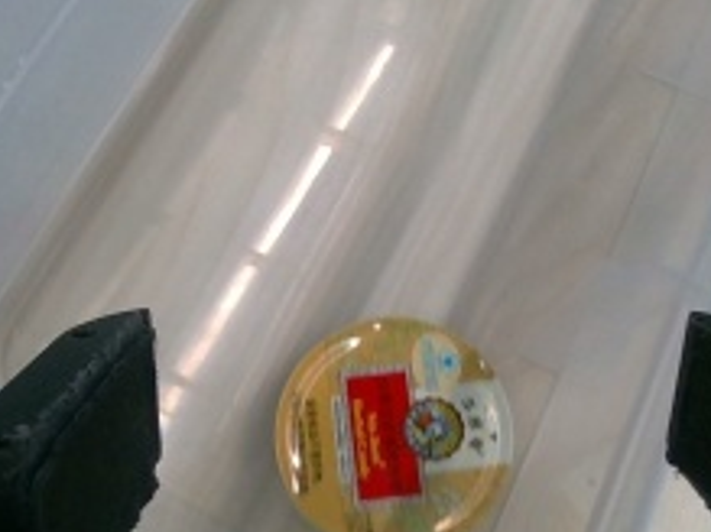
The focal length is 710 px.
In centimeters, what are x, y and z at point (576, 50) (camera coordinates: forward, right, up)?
(27.8, 8.6, 8.3)

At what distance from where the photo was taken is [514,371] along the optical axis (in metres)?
0.236

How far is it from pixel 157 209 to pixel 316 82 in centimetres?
7.7

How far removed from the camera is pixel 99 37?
0.282 metres

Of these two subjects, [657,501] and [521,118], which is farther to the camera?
[521,118]

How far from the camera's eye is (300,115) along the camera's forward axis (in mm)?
269

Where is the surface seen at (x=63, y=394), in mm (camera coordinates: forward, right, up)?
(73, -31, -13)

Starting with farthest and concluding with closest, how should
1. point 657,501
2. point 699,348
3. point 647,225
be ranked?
point 647,225 → point 657,501 → point 699,348

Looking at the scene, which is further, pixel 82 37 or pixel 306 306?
pixel 82 37

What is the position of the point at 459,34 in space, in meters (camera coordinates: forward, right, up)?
(0.280, 0.041, 0.090)

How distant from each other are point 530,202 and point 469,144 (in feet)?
0.104

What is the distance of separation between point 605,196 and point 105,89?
0.631 ft

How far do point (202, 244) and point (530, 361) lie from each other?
12.1cm

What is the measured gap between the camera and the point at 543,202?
25.7 centimetres

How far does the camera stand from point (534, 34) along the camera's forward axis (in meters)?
0.280

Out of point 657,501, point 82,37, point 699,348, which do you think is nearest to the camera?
point 699,348

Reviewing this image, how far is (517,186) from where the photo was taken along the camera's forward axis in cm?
25.9

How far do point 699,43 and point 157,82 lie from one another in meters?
0.211

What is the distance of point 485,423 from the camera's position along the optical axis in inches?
7.98

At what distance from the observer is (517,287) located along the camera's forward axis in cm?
24.6

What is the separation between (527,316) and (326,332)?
0.069 metres

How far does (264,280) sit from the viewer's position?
0.813ft

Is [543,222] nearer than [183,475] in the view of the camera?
No
